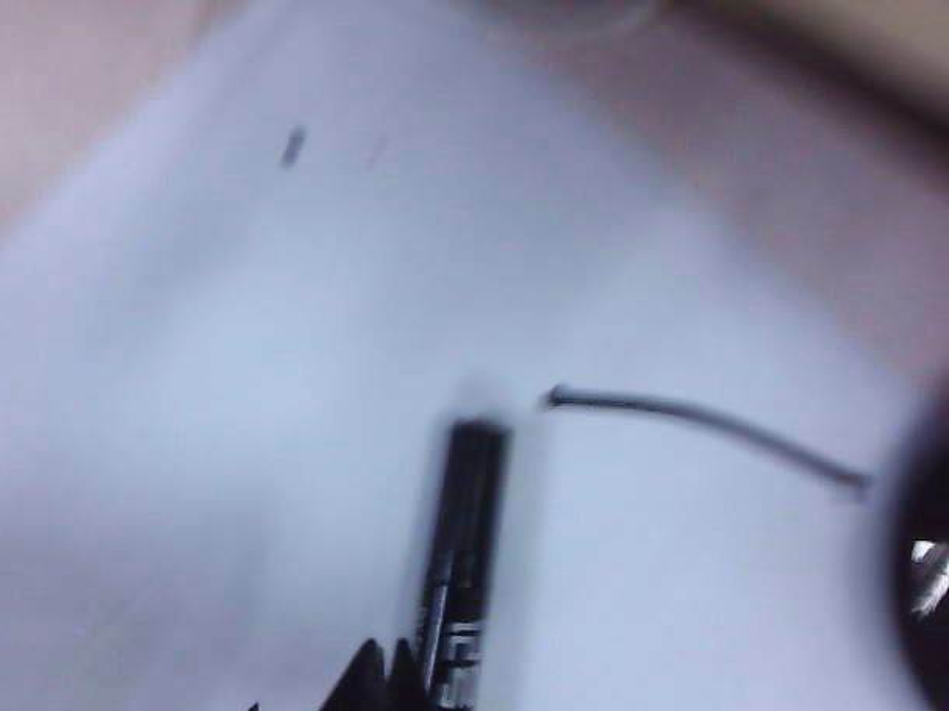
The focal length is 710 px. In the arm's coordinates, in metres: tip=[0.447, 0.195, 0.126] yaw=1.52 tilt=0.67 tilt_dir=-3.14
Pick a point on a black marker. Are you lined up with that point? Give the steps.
Black marker: at (457, 582)
Spot straight below the gripper: (436, 563)
Offset right in the picture: about 0.004 m
Offset up in the picture: about -0.004 m
Picture right, in the arm's axes = (cos(yaw), sin(yaw)) = (cos(1.52), sin(1.52)) = (0.051, 0.999)
Picture up, in the arm's axes = (-sin(yaw), cos(yaw)) = (-0.999, 0.051)
Move = offset right * picture right + offset up * picture up = 0.004 * (0.051, 0.999) + (-0.004) * (-0.999, 0.051) = (0.004, 0.004) m
Target = tip + move = (0.447, 0.195) + (0.004, 0.004) = (0.451, 0.199) m
Length of the move = sqrt(0.004^2 + 0.004^2) = 0.006 m
Lined up (within 0.02 m)? 0.006 < 0.02, so yes
